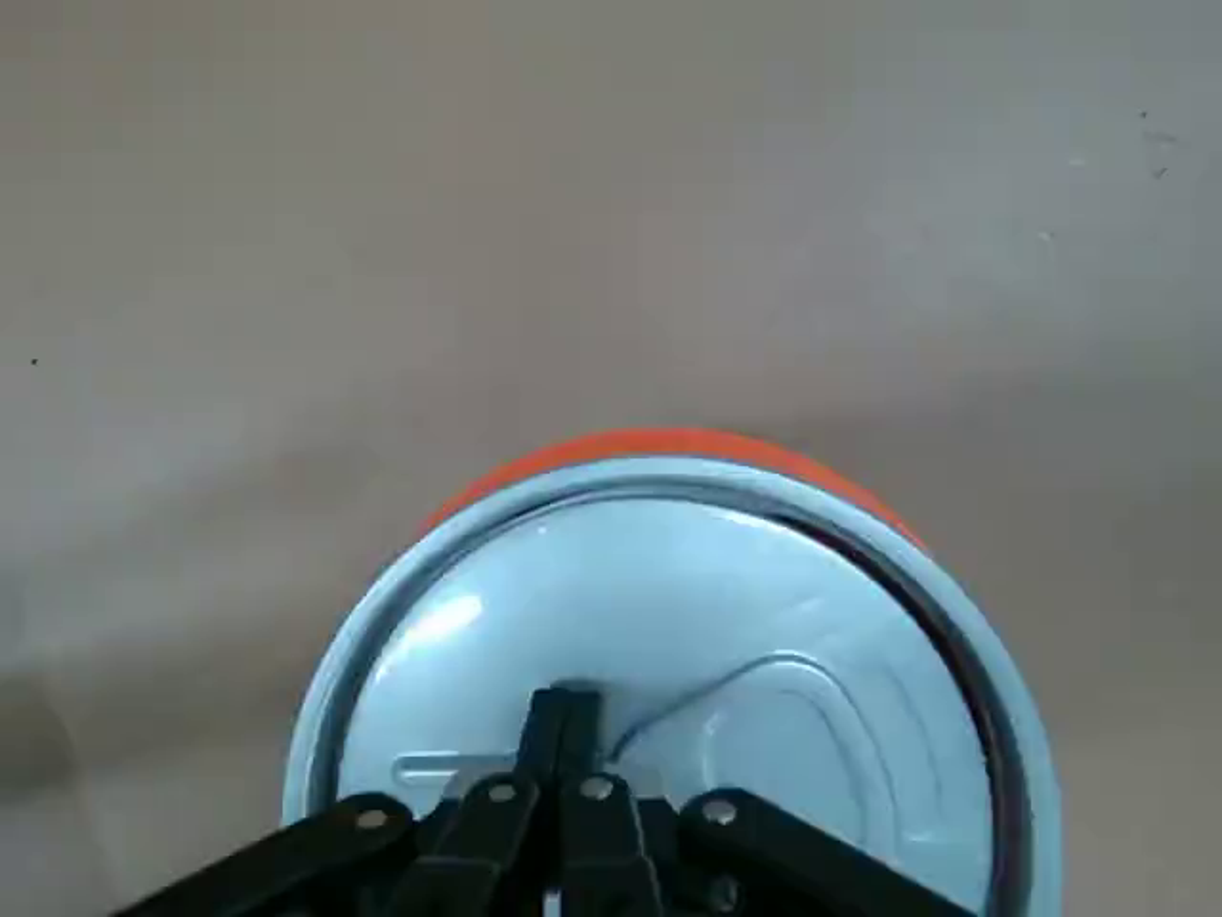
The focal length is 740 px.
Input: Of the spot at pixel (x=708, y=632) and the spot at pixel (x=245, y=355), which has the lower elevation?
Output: spot at pixel (x=245, y=355)
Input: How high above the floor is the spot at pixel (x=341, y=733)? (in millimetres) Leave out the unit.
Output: 206
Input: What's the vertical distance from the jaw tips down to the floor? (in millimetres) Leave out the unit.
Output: 206
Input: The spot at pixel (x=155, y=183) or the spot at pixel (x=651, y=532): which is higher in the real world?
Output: spot at pixel (x=651, y=532)
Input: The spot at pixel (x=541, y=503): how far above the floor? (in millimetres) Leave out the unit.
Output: 205
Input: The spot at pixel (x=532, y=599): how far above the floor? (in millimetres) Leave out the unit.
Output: 206
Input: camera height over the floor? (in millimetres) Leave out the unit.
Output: 360
